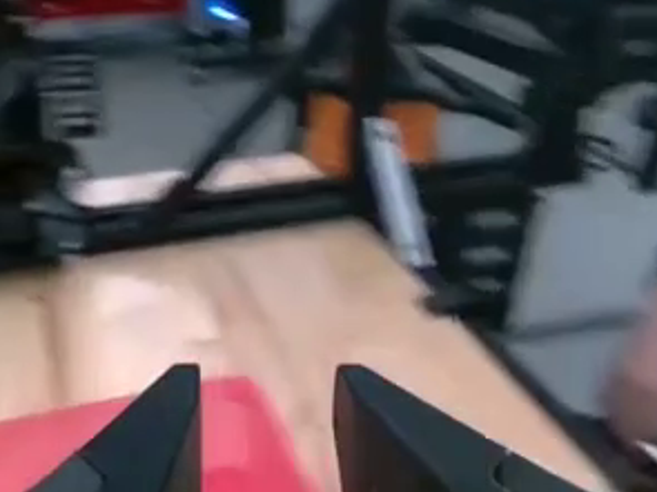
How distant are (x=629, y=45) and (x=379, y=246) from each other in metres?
0.28

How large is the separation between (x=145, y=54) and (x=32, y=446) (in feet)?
13.76

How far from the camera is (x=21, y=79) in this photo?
461 mm

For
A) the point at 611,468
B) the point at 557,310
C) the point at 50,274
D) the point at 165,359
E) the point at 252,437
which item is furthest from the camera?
the point at 557,310

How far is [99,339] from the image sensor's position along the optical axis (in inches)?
23.31

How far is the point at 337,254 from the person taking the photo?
2.438 ft

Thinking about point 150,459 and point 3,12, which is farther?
point 3,12

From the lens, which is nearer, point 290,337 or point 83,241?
point 290,337

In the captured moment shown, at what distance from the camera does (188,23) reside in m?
4.55

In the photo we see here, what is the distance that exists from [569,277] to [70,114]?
204.0 centimetres

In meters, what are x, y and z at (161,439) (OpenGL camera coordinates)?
(-0.018, -0.021, -0.076)

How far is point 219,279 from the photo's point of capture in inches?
27.05

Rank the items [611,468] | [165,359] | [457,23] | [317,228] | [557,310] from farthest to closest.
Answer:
[557,310] > [457,23] > [317,228] > [165,359] > [611,468]

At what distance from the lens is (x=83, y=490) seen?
63mm

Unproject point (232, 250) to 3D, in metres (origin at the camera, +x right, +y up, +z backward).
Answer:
(-0.101, -0.005, -0.741)

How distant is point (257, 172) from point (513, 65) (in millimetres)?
334

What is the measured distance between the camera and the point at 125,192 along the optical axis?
2.733 ft

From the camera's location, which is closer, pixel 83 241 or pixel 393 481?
pixel 393 481

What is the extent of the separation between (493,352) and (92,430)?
0.34 meters

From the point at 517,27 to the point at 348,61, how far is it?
0.28 metres

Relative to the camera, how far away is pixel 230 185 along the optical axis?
82.4cm

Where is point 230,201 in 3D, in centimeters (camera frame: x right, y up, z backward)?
(-11.1, 4.9, -79.7)

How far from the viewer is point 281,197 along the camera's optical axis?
814 mm
